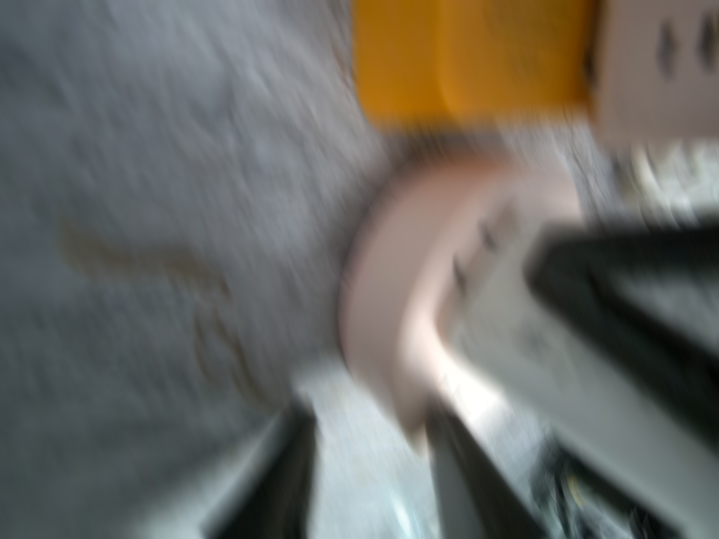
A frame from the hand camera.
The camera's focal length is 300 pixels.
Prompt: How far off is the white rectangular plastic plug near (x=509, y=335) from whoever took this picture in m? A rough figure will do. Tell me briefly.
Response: About 0.08 m.

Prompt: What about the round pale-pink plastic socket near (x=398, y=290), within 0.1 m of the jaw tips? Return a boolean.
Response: true

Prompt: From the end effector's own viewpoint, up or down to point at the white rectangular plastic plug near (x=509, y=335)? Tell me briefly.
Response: In the picture, up.

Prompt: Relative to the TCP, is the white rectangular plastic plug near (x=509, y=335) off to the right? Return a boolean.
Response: true

